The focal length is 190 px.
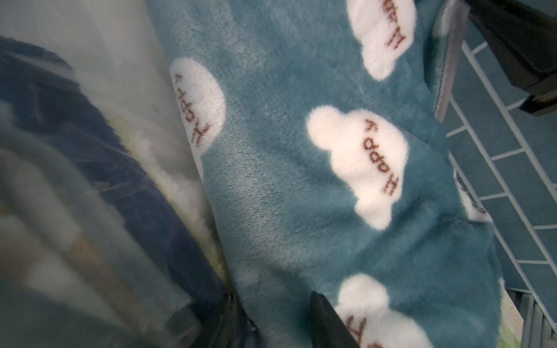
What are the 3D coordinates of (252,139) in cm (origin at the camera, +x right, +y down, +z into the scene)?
(-1.0, -2.2, 9.9)

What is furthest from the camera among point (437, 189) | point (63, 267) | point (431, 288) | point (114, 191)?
point (437, 189)

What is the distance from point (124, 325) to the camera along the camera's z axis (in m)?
0.072

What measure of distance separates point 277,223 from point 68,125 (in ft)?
0.340

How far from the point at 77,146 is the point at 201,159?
2.04 inches

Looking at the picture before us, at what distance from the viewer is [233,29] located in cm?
10.0

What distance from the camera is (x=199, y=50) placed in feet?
0.315

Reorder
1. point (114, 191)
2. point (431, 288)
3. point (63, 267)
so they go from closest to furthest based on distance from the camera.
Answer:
point (63, 267) → point (114, 191) → point (431, 288)

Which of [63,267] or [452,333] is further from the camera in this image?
[452,333]

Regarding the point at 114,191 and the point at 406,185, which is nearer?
the point at 114,191

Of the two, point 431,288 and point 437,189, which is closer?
point 431,288

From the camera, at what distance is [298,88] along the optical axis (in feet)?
0.358

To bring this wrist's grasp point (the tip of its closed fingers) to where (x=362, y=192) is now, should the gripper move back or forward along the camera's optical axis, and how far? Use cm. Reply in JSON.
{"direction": "forward", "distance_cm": 2.1}

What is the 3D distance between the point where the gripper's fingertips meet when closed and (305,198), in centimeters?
4.7

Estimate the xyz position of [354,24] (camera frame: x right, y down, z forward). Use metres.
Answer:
(0.053, -0.098, 0.127)

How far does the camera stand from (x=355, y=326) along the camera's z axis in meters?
0.096

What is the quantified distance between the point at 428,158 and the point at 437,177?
0.62 inches

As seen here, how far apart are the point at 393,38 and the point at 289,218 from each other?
14.1cm

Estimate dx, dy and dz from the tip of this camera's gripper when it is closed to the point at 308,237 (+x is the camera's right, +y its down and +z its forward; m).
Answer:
(0.017, -0.027, 0.001)

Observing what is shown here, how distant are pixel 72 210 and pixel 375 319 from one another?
0.475 ft

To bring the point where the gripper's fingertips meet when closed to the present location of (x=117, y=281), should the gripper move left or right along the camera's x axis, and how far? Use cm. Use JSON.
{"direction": "left", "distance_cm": 6.0}

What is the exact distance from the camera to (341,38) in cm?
12.5

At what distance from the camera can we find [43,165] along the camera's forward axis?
0.075m

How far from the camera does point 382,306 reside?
0.340 feet

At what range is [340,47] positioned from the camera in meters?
0.125

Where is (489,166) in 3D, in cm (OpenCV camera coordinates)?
(35.9, -3.0, 32.2)

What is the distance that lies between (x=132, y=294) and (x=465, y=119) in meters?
0.462
